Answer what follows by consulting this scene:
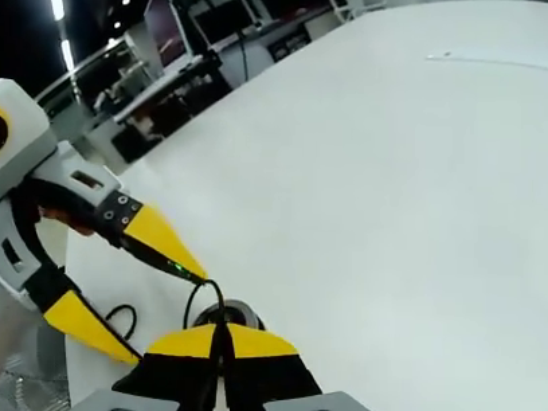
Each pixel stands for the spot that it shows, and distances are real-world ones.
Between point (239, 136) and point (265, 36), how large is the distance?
186.7cm

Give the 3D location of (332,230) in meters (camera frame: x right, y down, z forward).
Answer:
(0.041, 0.017, 0.194)

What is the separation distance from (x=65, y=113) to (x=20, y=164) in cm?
538.2

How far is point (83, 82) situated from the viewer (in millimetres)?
3043

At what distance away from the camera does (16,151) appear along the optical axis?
0.10 metres

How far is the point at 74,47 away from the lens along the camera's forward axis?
3.39 metres

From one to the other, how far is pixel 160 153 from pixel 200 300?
1.322 ft

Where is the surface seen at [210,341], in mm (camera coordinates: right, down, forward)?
(-20, 47, 88)

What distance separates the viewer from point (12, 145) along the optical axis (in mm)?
101

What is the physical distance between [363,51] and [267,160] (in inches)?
14.13

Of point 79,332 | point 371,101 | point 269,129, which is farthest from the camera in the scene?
point 269,129

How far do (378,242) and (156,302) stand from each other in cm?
17.0

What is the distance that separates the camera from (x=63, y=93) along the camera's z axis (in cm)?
377.8

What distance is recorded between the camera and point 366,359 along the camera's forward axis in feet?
0.39

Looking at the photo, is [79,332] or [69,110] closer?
[79,332]

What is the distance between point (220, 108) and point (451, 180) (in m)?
0.51

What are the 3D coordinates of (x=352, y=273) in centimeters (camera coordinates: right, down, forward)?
(4.7, 4.0, 16.1)

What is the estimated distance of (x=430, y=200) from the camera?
172 millimetres

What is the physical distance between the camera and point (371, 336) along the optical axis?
127mm

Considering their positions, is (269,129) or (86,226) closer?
(86,226)

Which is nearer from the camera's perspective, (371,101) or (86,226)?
(86,226)

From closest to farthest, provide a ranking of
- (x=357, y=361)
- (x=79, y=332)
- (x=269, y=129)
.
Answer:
(x=79, y=332), (x=357, y=361), (x=269, y=129)

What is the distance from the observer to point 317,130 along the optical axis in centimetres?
31.2
